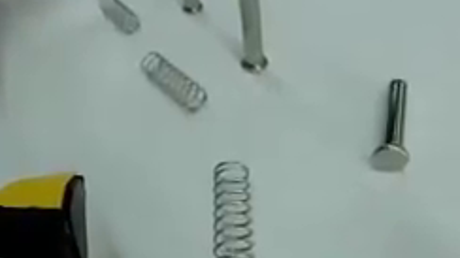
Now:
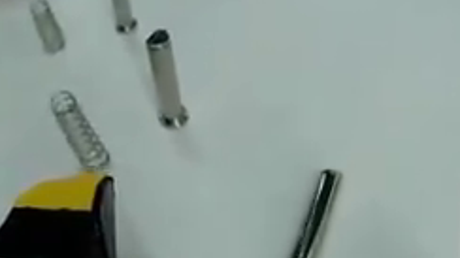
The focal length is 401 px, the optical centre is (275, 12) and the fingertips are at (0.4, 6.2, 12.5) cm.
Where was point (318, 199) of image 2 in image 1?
[396, 99]
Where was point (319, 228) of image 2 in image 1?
[401, 117]
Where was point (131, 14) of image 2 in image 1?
out of view
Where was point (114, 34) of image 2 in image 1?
[182, 15]
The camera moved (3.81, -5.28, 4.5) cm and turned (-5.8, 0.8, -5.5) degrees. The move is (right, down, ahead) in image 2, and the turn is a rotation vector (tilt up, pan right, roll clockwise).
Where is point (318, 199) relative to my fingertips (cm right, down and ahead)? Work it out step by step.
Same point in image 1: (396, 99)
Lens distortion: too large to triangulate
Depth ≈ 16.6 cm
Right of the camera ≈ 1.9 cm
Down from the camera ≈ 8.5 cm
From the fingertips = (right, down, depth) - fingertips = (1.9, 8.5, 16.6) - (0.4, 6.2, 12.5) = (1.5, 2.3, 4.1) cm
Would the fingertips close on that exact spot? no
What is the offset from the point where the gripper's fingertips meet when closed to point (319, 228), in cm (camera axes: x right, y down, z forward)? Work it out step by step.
Same point in image 1: (401, 117)
Lens distortion: too large to triangulate
Depth ≈ 15.5 cm
Right of the camera ≈ 1.9 cm
Down from the camera ≈ 9.4 cm
From the fingertips = (right, down, depth) - fingertips = (1.9, 9.4, 15.5) - (0.4, 6.2, 12.5) = (1.5, 3.2, 3.0) cm
Would the fingertips close on that exact spot? no
